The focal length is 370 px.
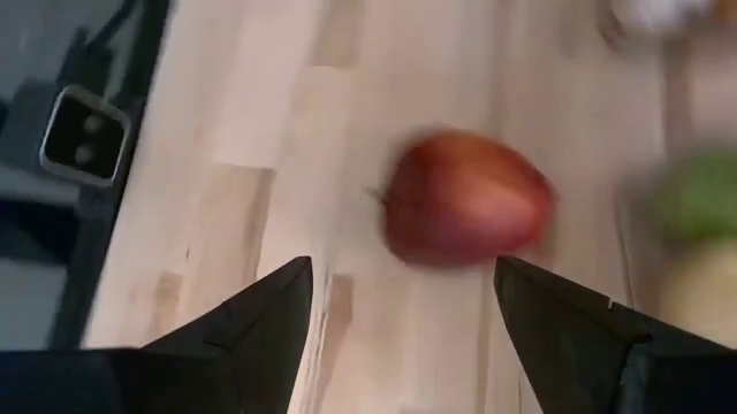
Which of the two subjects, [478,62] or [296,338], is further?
[478,62]

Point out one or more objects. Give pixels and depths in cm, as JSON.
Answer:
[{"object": "apple", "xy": [466, 199], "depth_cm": 16.9}]

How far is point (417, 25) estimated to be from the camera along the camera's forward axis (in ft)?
0.777

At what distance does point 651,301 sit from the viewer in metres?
0.192

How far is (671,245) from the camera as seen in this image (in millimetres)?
195

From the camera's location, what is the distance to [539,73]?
0.730ft

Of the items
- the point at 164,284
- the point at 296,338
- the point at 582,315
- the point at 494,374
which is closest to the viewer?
the point at 582,315

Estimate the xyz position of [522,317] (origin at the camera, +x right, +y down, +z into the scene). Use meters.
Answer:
(0.036, 0.027, 0.091)

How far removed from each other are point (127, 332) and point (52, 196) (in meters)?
0.090

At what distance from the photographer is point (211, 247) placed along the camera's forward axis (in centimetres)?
22.1

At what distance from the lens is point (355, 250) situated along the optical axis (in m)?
0.213

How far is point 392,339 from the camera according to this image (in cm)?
20.1

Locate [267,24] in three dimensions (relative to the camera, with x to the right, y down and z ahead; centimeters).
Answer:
(-7.2, -12.3, 24.8)

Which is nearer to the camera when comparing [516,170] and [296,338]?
[296,338]

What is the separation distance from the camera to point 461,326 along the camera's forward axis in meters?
0.199

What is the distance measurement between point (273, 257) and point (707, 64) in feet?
0.898

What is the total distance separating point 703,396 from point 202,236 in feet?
0.749

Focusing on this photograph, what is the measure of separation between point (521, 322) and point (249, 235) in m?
0.170
